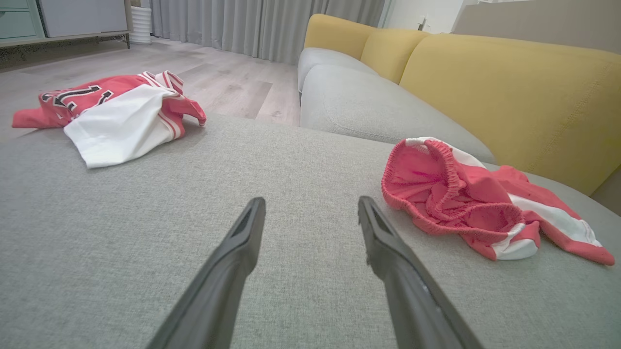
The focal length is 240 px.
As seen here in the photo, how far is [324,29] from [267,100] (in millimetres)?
1319

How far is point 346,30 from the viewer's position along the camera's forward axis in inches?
96.55

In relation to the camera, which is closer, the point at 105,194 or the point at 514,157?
the point at 105,194

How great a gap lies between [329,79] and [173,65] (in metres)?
1.74

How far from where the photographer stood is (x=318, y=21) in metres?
2.45

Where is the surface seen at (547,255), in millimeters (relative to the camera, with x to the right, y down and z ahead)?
(264, 78, 254)

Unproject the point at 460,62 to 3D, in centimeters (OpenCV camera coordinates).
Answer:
(64.8, -53.8, 101.0)

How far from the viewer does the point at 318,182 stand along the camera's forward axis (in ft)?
0.90

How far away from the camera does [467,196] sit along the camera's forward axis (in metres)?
0.25

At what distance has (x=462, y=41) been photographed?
1058 mm

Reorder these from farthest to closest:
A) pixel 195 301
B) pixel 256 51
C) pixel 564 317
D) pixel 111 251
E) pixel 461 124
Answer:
pixel 256 51 → pixel 461 124 → pixel 564 317 → pixel 111 251 → pixel 195 301

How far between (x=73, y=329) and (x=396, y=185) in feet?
0.91

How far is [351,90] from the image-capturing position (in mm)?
861

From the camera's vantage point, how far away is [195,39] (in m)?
3.22

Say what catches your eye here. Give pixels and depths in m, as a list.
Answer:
- shorts [466, 203]: 0.245 m

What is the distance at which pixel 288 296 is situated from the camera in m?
0.17

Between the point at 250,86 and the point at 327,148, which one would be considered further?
the point at 250,86

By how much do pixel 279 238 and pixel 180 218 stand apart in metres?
0.09
